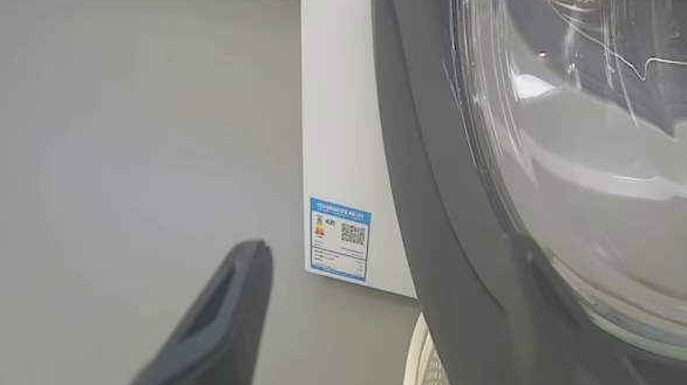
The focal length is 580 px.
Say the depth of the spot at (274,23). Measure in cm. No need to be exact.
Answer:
~117 cm
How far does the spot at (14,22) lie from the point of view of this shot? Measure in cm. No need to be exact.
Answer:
~114 cm
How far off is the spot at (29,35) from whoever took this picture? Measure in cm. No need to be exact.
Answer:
~109 cm
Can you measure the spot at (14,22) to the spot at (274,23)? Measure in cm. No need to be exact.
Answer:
~49 cm
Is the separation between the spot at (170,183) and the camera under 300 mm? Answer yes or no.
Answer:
no
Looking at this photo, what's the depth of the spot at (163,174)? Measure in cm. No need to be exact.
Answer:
~83 cm
